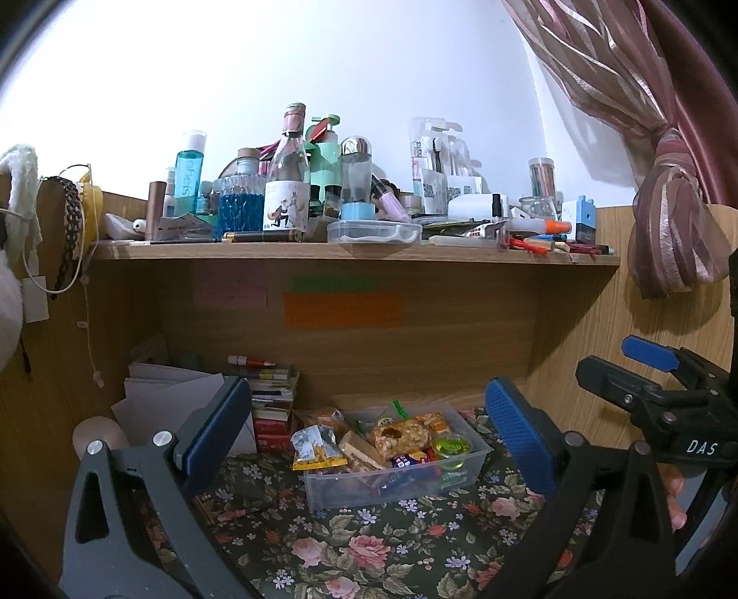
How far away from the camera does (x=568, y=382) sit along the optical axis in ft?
1.406

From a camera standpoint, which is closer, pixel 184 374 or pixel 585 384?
pixel 585 384

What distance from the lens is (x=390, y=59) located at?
0.424 meters

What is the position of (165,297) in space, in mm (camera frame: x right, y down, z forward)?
(-378, -1, 429)

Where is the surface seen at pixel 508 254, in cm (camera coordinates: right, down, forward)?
(15.2, -4.8, 28.2)

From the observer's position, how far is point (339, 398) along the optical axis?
0.513m

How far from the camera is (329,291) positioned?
0.477 m

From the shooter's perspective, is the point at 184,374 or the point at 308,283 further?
the point at 308,283

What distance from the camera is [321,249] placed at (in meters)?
0.255

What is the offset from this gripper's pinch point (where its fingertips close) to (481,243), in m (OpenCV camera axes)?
(0.120, -0.093, 0.153)

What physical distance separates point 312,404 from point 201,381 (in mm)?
231

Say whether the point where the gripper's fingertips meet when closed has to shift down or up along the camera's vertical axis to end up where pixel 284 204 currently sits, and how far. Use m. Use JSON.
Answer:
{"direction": "up", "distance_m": 0.131}

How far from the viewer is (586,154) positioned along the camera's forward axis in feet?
1.271

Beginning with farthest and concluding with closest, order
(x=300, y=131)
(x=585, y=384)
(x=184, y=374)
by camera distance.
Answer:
(x=184, y=374), (x=300, y=131), (x=585, y=384)

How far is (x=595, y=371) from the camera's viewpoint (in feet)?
0.353

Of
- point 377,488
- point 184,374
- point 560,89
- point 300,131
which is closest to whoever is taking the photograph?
point 300,131

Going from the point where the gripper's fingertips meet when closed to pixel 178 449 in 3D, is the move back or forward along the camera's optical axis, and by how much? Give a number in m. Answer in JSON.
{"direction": "back", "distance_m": 0.076}

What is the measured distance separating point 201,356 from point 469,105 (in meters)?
0.729

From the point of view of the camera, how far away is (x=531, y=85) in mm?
467

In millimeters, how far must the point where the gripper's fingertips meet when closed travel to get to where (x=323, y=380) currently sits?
399

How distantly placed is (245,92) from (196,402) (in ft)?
1.790

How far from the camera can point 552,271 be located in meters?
0.491

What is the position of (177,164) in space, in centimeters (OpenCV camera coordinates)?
(-27.0, -18.7, 30.0)

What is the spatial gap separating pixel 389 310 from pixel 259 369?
25.0cm

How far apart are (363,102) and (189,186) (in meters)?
0.341

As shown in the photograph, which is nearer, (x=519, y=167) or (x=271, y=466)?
(x=271, y=466)

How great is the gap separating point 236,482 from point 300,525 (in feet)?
0.363
